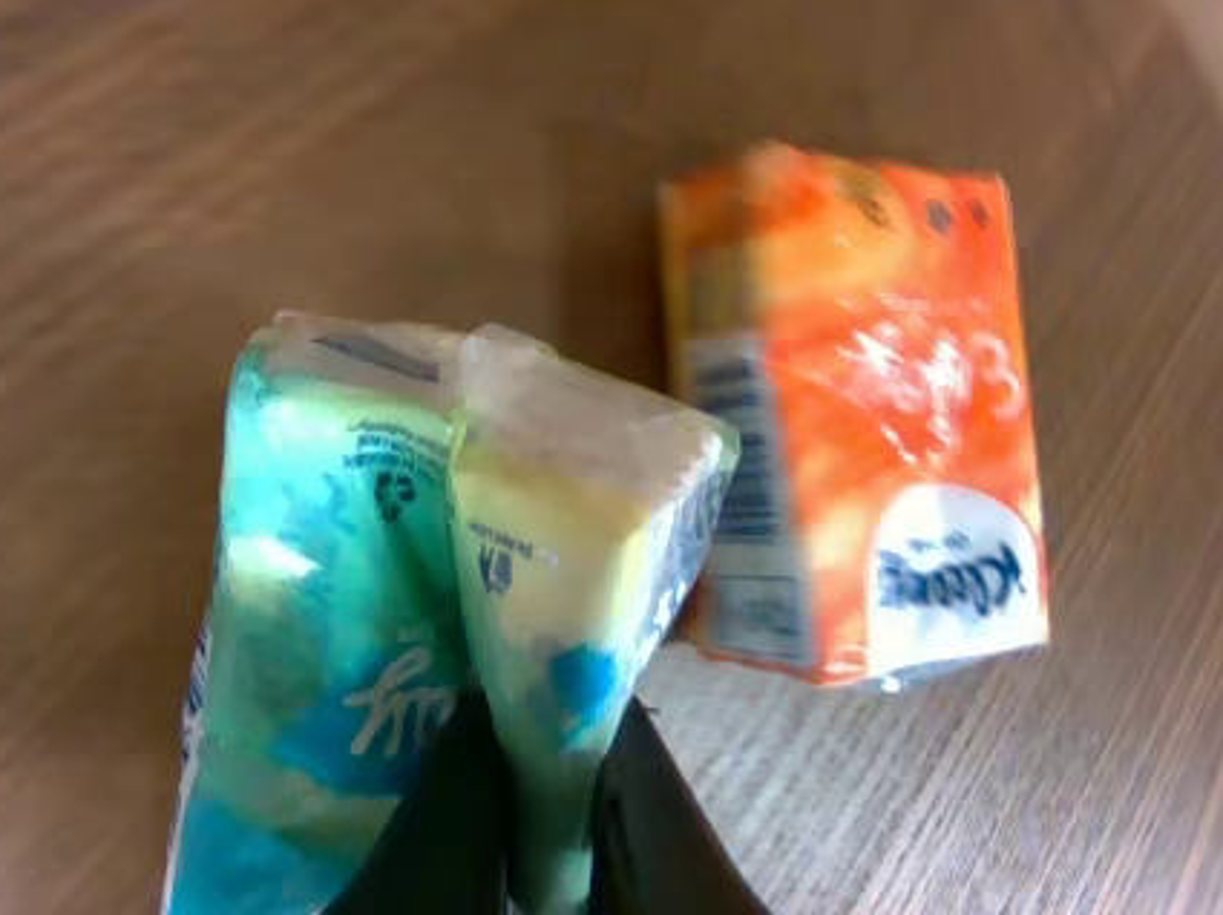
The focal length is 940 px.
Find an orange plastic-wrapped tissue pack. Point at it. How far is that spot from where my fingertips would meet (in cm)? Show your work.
Where the fingertips would meet: pixel (547, 738), depth ≈ 9.5 cm
Orange plastic-wrapped tissue pack: pixel (835, 257), depth ≈ 12.6 cm
Forward = object depth - fingertip depth = 12.6 - 9.5 = 3.1 cm
Right of the fingertips ≈ 3.9 cm
Down from the fingertips ≈ -5.3 cm
Distance = √(forward² + right² + down²) = √(3.1² + 3.9² + (-5.3)²) = 7.3 cm
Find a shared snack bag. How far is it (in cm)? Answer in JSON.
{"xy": [332, 657], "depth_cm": 8.1}
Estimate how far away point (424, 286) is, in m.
0.126
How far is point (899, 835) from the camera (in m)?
0.155
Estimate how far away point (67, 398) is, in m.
0.105
